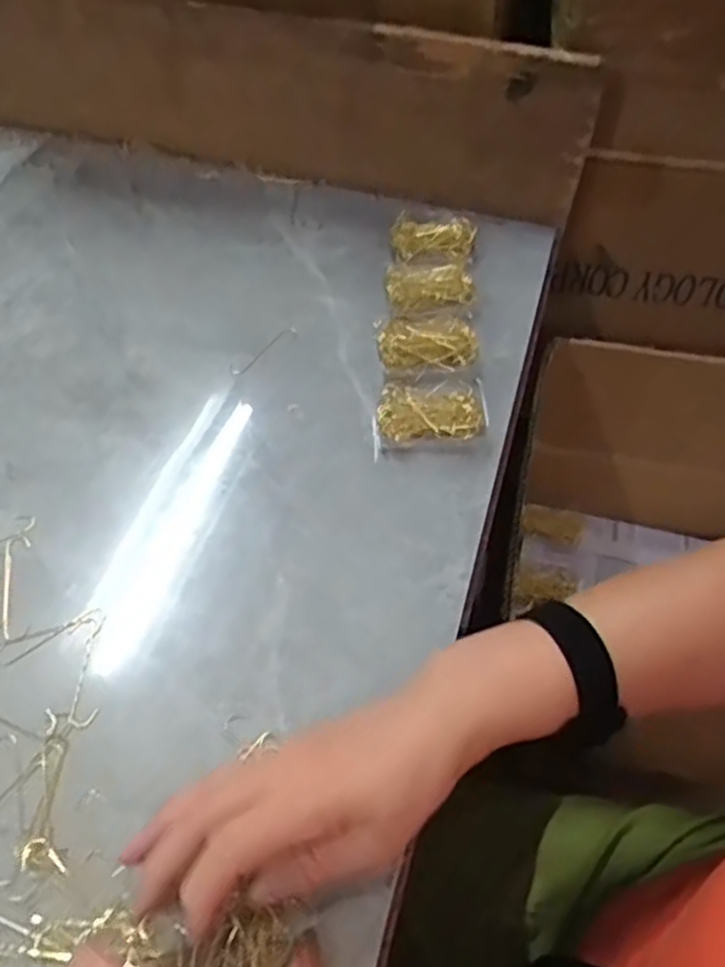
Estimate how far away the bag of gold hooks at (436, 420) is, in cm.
51.3
